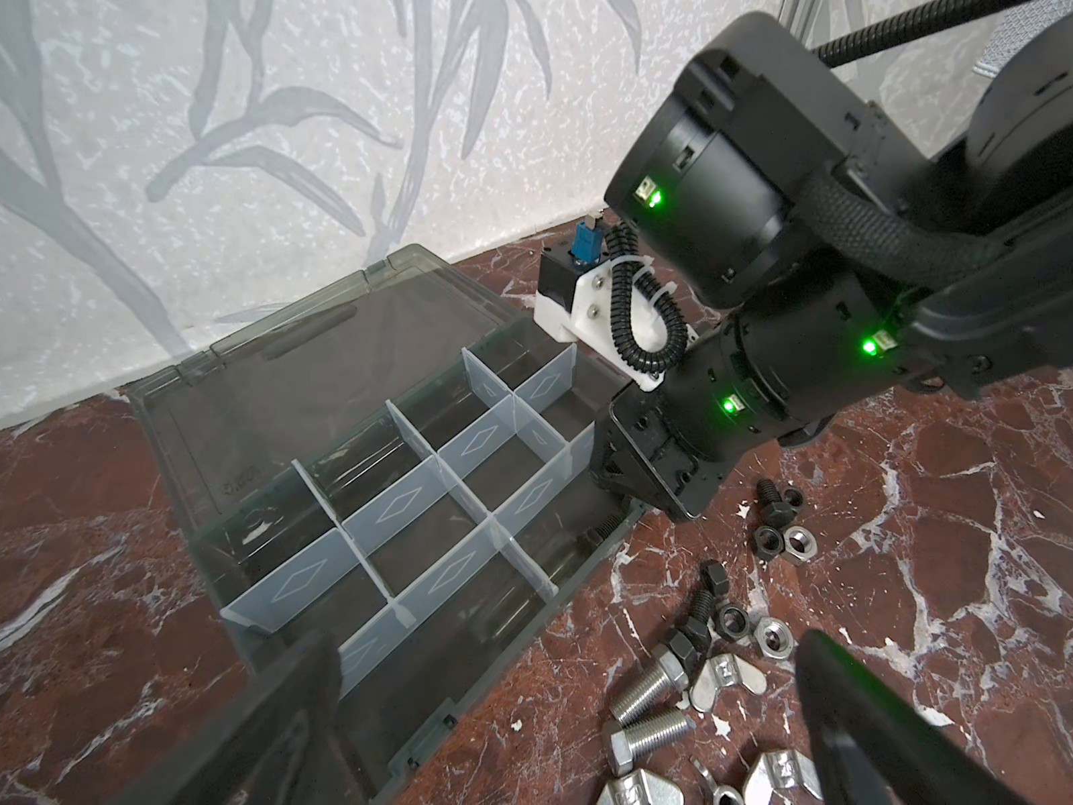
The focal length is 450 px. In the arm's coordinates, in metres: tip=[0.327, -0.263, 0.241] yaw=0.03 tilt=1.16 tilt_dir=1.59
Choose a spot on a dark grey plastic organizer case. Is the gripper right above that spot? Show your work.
Dark grey plastic organizer case: pixel (501, 663)
Where the gripper would land: (560, 752)
Offset right in the picture ≈ -0.033 m
Offset up in the picture ≈ 0.035 m
Picture right, in the arm's axes = (cos(yaw), sin(yaw)) = (cos(0.03), sin(0.03)) = (1.000, 0.030)
Picture up, in the arm's axes = (-sin(yaw), cos(yaw)) = (-0.030, 1.000)
Move = offset right · picture right + offset up · picture up = -0.033 · (1.000, 0.030) + 0.035 · (-0.030, 1.000) = (-0.034, 0.034) m
New position = tip + move = (0.327, -0.263) + (-0.034, 0.034) = (0.293, -0.229) m
Length of the move = √((-0.034)² + 0.034²) = 0.048 m
Lined up (within 0.02 m)? 0.048 ≥ 0.02, so no
